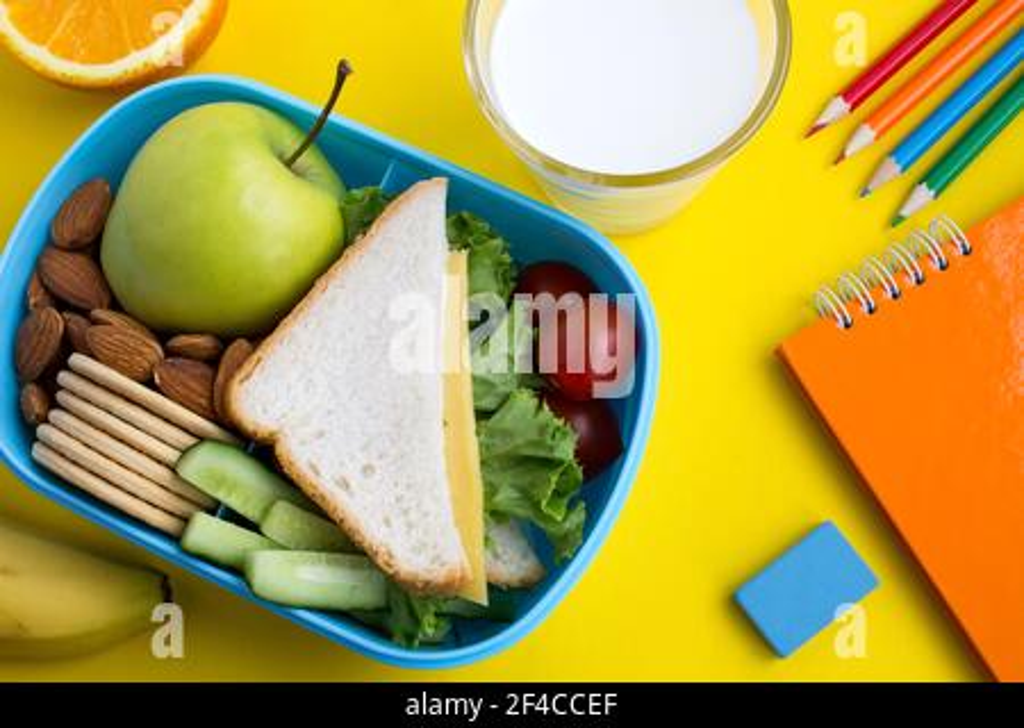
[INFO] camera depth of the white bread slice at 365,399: 0.612 meters
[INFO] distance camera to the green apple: 0.592 meters
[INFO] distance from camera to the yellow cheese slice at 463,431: 0.595 meters
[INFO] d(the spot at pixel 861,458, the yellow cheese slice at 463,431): 0.143 meters
